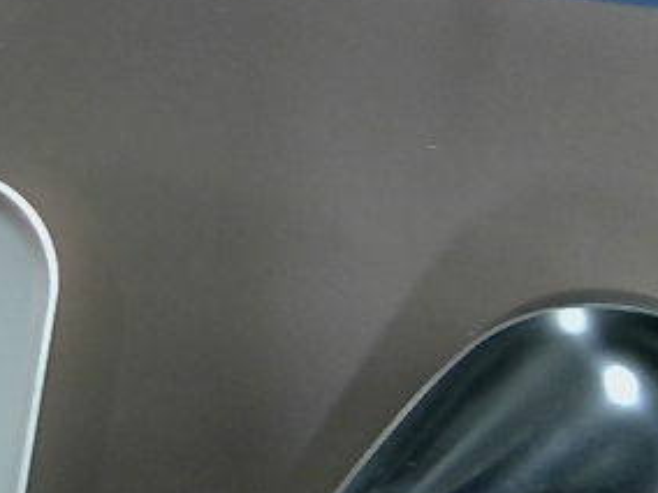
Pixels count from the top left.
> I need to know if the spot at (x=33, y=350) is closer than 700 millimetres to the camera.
yes
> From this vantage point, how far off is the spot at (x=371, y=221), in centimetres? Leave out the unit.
34
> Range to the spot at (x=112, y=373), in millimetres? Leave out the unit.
345
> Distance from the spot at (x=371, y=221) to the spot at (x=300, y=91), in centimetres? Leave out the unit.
5
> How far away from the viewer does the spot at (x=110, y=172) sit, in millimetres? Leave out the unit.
334
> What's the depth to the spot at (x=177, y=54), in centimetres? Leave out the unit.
33
